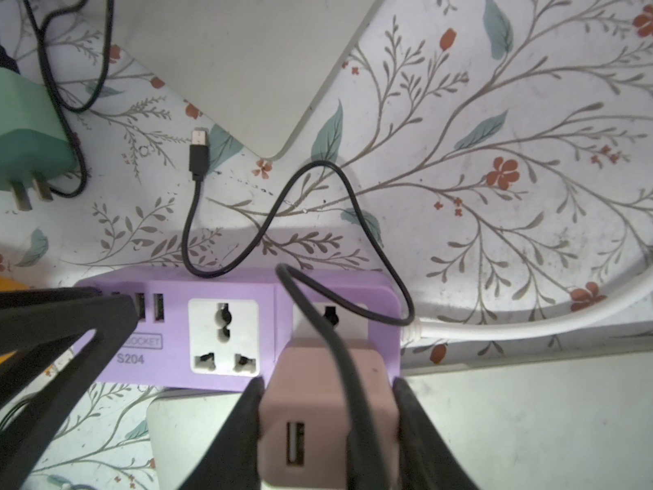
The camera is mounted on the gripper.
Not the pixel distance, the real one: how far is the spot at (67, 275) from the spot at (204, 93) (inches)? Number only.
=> 5.3
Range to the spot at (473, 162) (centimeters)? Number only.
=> 14.0
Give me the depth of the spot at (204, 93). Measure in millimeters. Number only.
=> 141
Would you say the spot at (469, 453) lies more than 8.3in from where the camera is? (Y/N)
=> N
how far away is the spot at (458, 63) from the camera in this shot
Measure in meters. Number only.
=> 0.137
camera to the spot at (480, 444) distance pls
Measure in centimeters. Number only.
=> 13.9
